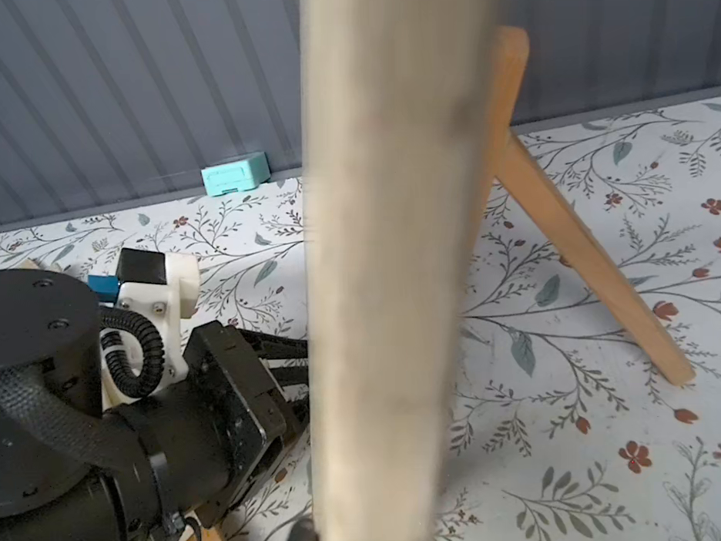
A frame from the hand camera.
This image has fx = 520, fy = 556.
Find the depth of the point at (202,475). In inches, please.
9.6 inches

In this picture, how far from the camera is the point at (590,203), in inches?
17.6 inches

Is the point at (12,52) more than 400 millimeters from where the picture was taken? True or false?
True

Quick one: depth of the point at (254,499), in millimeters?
346 millimeters

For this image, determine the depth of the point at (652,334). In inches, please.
11.7 inches

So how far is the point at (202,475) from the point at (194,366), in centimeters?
5.1 centimeters

